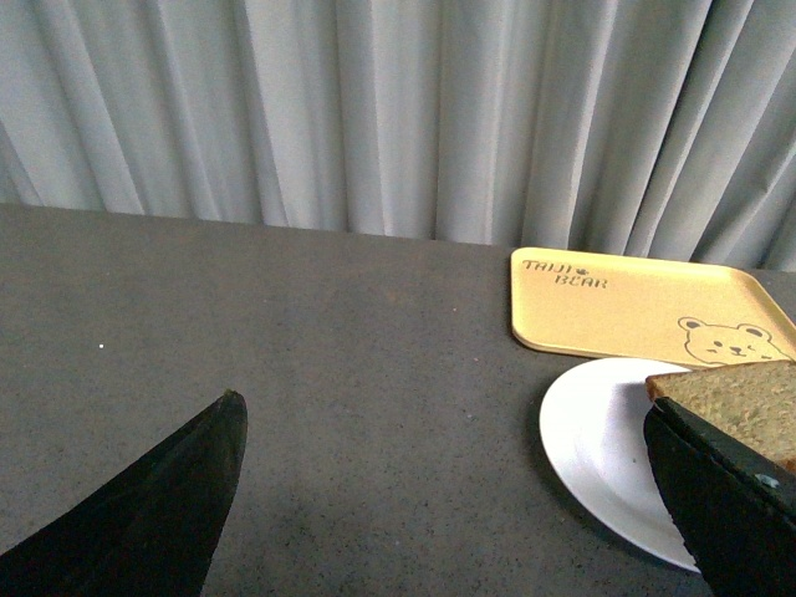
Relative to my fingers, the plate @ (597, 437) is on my right.
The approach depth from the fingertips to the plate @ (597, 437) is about 21.9 cm.
